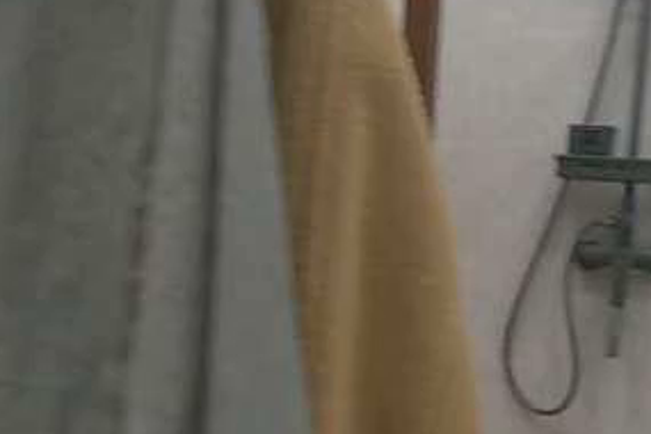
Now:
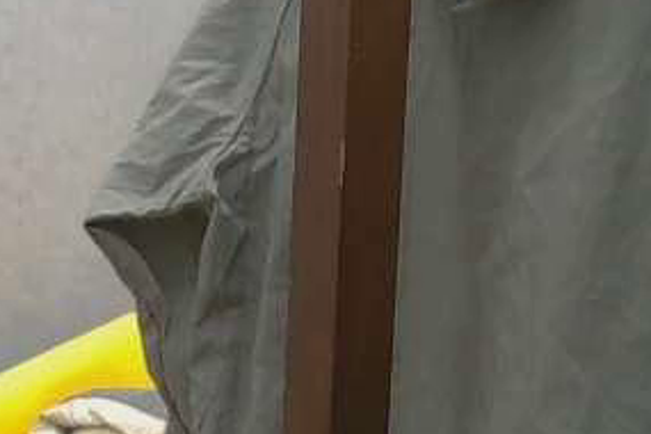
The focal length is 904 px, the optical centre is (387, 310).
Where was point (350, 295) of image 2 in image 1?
out of view
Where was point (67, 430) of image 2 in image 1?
out of view
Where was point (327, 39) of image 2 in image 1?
out of view
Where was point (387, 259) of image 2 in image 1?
out of view
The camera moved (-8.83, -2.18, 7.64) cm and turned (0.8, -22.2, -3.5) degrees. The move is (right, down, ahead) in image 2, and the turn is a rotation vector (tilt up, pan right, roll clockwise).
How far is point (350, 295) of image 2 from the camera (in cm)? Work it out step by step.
Match in image 1: out of view, so can't triangulate
Estimated depth ~ 40.5 cm
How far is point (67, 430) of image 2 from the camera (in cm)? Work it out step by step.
Match in image 1: out of view, so can't triangulate
Estimated depth ~ 176.7 cm
